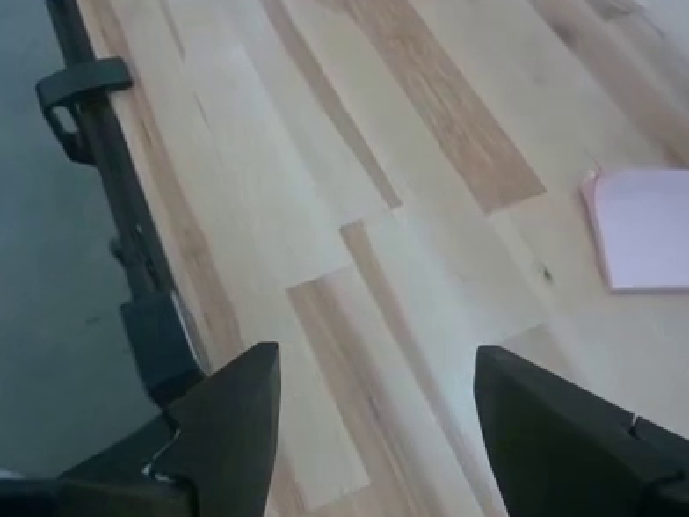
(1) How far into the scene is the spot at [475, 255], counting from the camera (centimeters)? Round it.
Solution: 34
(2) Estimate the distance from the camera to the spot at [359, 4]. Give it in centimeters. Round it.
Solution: 44
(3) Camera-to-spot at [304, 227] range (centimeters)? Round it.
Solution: 34
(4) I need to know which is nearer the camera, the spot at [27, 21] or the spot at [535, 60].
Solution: spot at [535, 60]
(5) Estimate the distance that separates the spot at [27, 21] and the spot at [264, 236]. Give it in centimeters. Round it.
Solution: 159
